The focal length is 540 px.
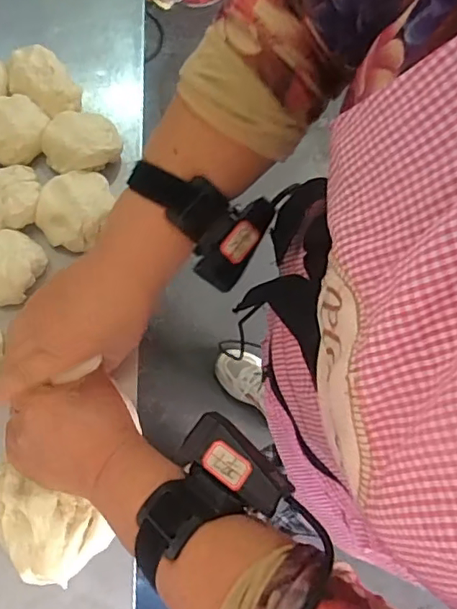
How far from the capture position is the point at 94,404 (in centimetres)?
38.5

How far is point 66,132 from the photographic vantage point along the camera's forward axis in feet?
1.63

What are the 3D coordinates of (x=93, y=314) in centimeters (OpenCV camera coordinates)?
(-9.7, 0.6, 36.4)

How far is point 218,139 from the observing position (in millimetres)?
342

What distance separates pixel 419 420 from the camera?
0.737ft

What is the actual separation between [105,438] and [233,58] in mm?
257

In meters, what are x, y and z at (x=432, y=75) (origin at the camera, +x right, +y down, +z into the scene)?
(0.076, -0.091, 0.230)

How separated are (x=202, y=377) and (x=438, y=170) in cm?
107.7

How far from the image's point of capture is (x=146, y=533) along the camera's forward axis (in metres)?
0.33

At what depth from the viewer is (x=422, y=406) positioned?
0.22 m

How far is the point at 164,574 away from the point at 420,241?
228mm

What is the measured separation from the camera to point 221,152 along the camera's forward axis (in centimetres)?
34.6

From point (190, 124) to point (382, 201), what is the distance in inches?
5.67

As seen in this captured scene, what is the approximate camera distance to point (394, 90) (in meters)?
0.24

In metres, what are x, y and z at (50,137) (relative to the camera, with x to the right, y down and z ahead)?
(-0.179, -0.165, 0.499)

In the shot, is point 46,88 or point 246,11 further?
point 46,88

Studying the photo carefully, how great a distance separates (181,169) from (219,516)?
218mm

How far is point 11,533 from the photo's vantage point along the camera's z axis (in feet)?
1.26

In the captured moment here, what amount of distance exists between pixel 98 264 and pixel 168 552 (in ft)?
0.60
